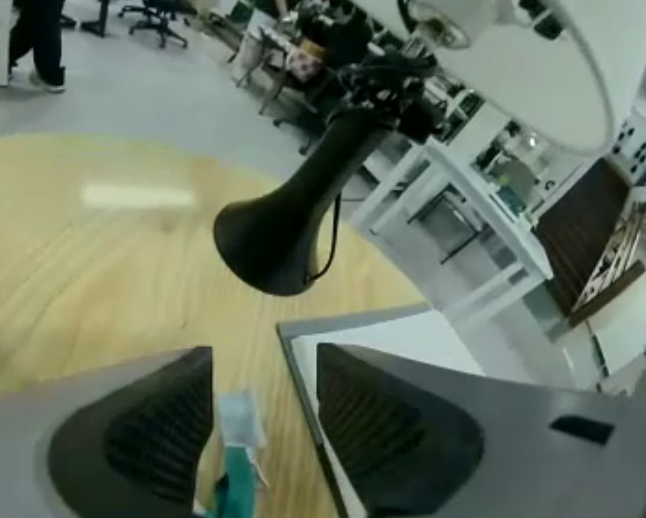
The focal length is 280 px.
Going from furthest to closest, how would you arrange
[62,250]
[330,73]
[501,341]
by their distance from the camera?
1. [501,341]
2. [330,73]
3. [62,250]

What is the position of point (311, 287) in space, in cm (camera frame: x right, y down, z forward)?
(-0.9, 2.5, 24.5)

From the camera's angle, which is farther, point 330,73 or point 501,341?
point 501,341

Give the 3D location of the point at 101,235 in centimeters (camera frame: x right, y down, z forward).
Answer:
(-14.3, -1.1, 14.7)

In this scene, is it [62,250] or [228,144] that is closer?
[62,250]

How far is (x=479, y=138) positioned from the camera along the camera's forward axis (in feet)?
7.66

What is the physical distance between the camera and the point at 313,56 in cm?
192.0

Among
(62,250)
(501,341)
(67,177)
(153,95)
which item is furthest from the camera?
(501,341)

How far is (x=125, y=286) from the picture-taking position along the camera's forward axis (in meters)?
0.14

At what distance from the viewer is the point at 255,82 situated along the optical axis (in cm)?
274.2

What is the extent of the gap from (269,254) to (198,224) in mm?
62

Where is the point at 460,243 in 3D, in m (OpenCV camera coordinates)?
(1.356, -0.126, 2.730)

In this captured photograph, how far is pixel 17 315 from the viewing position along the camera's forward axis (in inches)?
3.71

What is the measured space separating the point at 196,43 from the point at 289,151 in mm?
2219

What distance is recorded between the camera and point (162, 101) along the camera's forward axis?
1.52 m

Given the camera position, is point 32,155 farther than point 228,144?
No

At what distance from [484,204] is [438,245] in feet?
5.64

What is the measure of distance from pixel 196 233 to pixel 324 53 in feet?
7.91

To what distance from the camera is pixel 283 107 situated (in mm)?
2671

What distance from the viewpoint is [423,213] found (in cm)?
277.0

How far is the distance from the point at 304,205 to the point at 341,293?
3.82 inches

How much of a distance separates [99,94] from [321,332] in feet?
6.39

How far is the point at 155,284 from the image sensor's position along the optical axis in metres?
0.16
